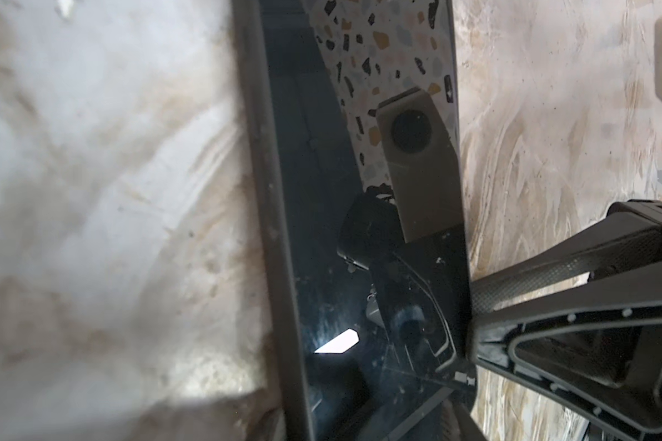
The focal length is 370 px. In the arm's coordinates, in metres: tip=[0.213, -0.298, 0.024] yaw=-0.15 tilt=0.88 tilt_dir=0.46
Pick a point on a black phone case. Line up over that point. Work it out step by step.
Black phone case: pixel (255, 155)
Where the gripper would land: (340, 422)
Offset right in the picture ≈ -0.021 m
Offset up in the picture ≈ 0.065 m
Picture right, in the arm's axes = (cos(yaw), sin(yaw)) = (cos(-0.15), sin(-0.15)) = (0.989, -0.149)
Picture up, in the arm's axes = (-sin(yaw), cos(yaw)) = (0.149, 0.989)
Move = offset right × picture right + offset up × picture up = -0.021 × (0.989, -0.149) + 0.065 × (0.149, 0.989) = (-0.011, 0.067) m
Target = tip + move = (0.213, -0.298) + (-0.011, 0.067) = (0.202, -0.231) m
Distance to move = √((-0.011)² + 0.067²) = 0.068 m
Lined up to begin with (within 0.02 m)? 0.068 ≥ 0.02, so no
